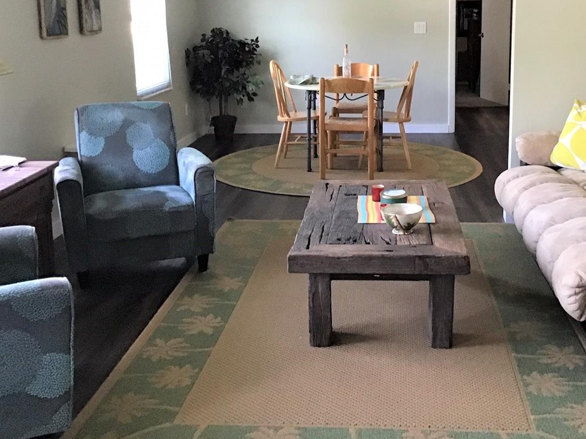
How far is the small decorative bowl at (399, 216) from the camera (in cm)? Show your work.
Edges: (382, 214), (422, 214)
Actual size ≈ 18.1 cm
Apparent size = 422 - 382 = 40 px
Focal length ≈ 790 px
Depth = focal length · actual size / apparent size = 790 · 18.1 / 40 = 357.5 cm
